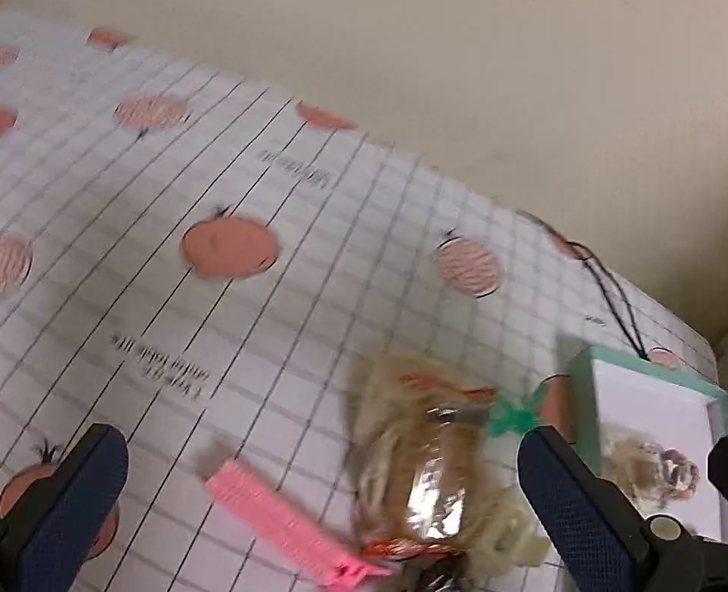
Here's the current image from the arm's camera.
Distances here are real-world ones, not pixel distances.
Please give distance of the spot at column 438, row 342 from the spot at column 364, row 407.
9.1 centimetres
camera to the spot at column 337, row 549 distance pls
21.0 centimetres
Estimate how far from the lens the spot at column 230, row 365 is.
27.2 centimetres
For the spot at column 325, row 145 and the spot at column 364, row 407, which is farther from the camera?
the spot at column 325, row 145
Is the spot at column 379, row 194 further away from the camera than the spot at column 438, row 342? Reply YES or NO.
YES
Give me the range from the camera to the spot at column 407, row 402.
25.1 centimetres
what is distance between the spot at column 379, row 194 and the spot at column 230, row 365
21.1 centimetres
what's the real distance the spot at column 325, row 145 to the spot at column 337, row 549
34.4 centimetres
